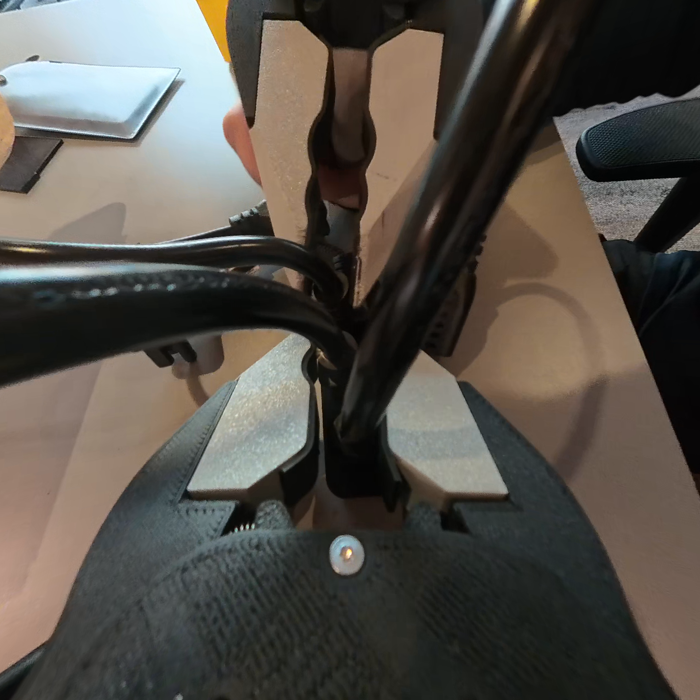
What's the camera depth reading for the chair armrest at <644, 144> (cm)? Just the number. 28.2
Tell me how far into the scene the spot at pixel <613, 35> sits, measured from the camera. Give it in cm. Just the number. 20.0
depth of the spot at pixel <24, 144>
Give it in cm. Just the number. 30.9
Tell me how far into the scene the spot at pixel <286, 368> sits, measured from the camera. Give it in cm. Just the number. 9.9
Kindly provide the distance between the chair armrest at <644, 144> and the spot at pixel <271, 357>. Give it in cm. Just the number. 41.0
